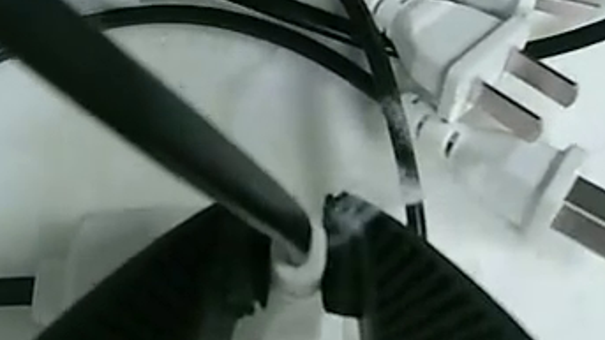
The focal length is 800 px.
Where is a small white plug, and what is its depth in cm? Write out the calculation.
Location: (455, 50)
Endpoints: (441, 117), (472, 8)
Apparent size = √((472 - 441)² + (117 - 8)²) = 113 px
Real size ≈ 2.3 cm
Depth = focal length · real size / apparent size = 800 · 2.3 / 113 = 16.3 cm
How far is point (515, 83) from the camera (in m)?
0.17
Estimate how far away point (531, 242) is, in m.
0.16
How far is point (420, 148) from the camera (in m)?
0.17
